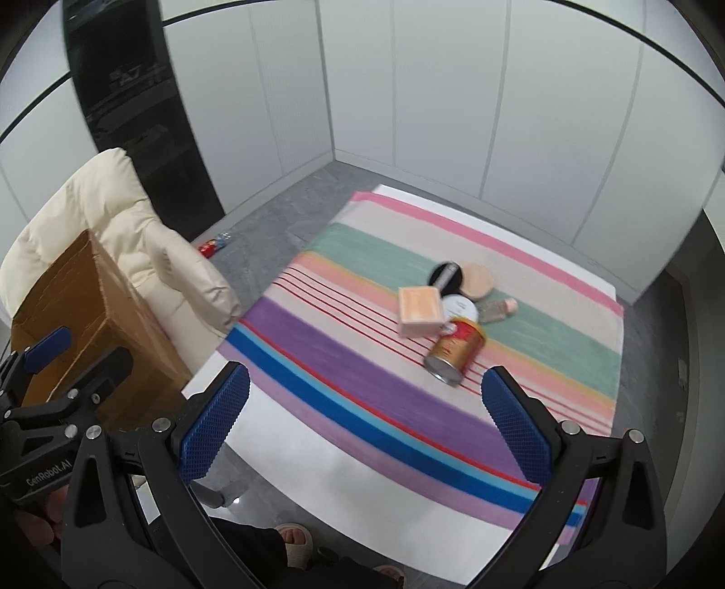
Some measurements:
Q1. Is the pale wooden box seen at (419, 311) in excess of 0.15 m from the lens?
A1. yes

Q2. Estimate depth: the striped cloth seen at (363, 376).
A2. 32.8 cm

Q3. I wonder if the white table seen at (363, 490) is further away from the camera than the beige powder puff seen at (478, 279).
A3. no

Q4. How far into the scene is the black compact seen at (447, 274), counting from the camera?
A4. 38.2 cm

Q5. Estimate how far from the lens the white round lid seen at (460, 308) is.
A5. 35.9 cm

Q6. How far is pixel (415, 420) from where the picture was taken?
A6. 29.1 cm

